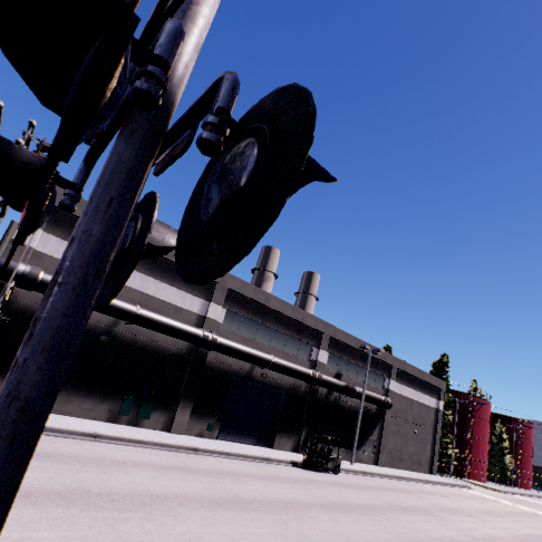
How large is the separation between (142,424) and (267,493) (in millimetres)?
10392

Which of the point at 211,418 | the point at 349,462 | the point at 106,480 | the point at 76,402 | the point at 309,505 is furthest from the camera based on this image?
the point at 349,462

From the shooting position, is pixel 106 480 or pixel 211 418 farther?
pixel 211 418

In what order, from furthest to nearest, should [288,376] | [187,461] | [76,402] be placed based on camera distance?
[288,376] → [76,402] → [187,461]

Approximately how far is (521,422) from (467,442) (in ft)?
78.1

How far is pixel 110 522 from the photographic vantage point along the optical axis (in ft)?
23.8

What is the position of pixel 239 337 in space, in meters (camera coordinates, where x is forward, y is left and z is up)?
(25.25, 2.22, -4.84)

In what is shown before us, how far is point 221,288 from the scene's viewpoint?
80.9 feet

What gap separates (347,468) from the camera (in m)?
24.7

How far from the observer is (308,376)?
88.2 ft

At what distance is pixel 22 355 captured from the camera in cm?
130

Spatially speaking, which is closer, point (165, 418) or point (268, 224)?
point (268, 224)

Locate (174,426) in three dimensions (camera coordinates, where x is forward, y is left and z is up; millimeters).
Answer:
(21173, 5831, -9527)

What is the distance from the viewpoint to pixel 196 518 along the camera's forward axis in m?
8.65

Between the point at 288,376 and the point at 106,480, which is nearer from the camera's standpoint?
the point at 106,480

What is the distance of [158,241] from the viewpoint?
6.94 feet

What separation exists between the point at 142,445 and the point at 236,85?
18.2 metres

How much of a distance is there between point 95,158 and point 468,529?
67.6 ft

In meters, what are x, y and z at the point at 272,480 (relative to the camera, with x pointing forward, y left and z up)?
(15.65, -0.09, -9.67)

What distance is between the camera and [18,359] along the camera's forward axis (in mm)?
1296

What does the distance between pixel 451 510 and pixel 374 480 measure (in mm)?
6003

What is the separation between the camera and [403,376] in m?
37.5

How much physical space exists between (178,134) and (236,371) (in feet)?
79.9
